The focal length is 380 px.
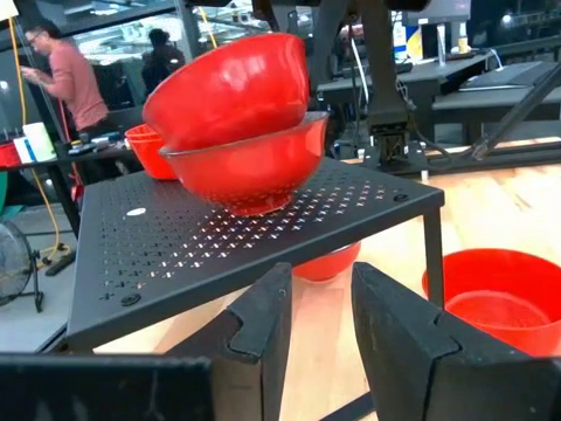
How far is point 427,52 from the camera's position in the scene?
1.409 metres

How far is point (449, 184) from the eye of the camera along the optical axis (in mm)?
679

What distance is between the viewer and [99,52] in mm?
2471

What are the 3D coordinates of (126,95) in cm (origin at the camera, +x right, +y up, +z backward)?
(-102.8, 77.0, -255.3)

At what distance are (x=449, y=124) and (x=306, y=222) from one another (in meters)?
1.056

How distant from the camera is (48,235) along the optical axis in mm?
2270

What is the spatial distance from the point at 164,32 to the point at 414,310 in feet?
8.922

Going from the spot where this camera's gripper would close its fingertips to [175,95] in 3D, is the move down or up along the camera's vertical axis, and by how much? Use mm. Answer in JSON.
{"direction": "up", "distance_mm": 86}

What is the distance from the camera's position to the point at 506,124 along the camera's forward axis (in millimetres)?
646

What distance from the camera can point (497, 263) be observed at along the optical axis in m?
0.366

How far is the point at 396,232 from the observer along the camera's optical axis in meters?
0.544

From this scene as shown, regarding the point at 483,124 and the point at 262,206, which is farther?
the point at 483,124

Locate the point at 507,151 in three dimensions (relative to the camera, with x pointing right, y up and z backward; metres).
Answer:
(0.438, 0.114, -0.715)

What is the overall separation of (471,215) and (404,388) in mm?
545

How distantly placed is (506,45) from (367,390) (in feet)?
9.405

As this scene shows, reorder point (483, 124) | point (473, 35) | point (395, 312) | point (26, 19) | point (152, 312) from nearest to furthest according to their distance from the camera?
1. point (395, 312)
2. point (152, 312)
3. point (483, 124)
4. point (26, 19)
5. point (473, 35)

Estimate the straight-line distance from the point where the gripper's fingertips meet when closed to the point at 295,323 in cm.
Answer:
30.3

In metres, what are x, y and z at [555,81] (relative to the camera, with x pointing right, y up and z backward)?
(0.429, 0.201, -0.575)

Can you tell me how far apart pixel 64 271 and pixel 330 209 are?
2284 millimetres

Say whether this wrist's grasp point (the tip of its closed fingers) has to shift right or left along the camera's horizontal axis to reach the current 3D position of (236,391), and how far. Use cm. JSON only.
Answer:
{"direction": "left", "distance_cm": 1.8}

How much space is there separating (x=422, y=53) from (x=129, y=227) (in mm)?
1432

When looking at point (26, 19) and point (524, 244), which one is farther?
point (26, 19)

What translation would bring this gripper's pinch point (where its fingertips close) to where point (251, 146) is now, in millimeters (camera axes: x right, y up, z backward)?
(-29, 56, -107)

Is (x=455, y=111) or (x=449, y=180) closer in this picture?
(x=449, y=180)

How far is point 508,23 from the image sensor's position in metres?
2.484

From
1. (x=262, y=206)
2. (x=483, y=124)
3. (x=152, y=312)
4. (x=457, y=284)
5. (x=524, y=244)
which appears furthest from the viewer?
(x=483, y=124)

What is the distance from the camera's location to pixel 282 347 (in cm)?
8.0
